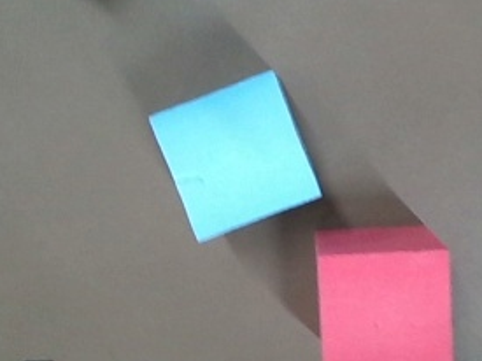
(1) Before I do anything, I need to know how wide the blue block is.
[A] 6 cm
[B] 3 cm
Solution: [A] 6 cm
